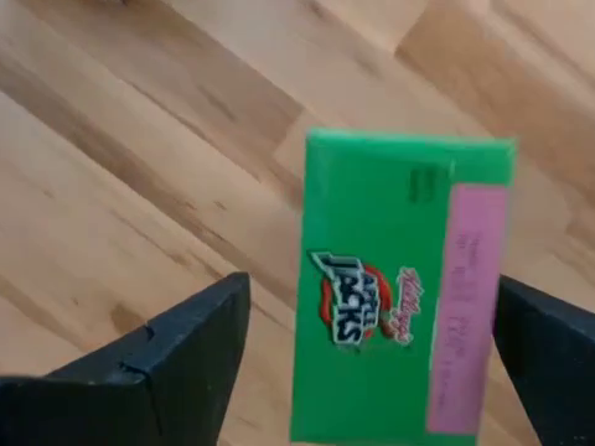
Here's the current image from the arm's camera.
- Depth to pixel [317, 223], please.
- About 0.08 m
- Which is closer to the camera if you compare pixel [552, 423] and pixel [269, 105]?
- Pixel [552, 423]
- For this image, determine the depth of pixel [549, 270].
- About 0.19 m
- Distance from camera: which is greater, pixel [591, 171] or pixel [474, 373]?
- Pixel [591, 171]
